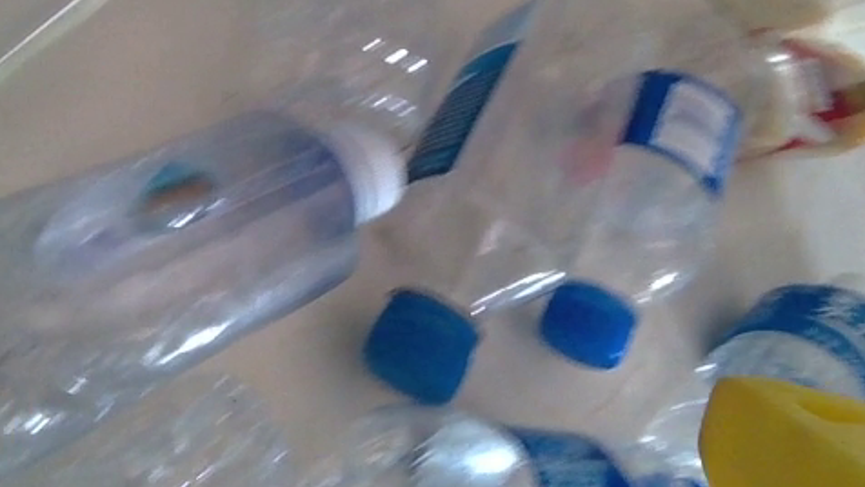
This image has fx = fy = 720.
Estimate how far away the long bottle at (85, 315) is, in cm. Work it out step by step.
Physical size ≈ 5.0 cm
Edge pixels: (38, 190), (118, 402)
Apparent size = √((118 − 38)² + (402 − 190)²) = 227 px
Depth = focal length × physical size ÷ apparent size = 720 × 5.0 ÷ 227 = 15.9 cm
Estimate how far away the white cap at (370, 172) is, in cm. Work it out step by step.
Physical size ≈ 2.7 cm
Edge pixels: (350, 123), (387, 210)
Apparent size = √((387 − 350)² + (210 − 123)²) = 95 px
Depth = focal length × physical size ÷ apparent size = 720 × 2.7 ÷ 95 = 20.5 cm
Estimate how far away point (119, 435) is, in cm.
18.8
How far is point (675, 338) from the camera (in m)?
0.314
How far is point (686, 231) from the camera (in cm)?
25.6
